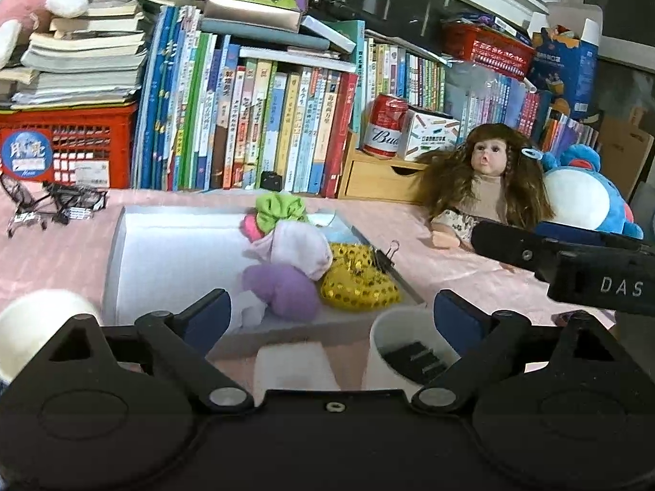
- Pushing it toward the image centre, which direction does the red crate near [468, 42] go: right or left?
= left
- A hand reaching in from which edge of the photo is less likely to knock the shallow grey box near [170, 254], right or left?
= right
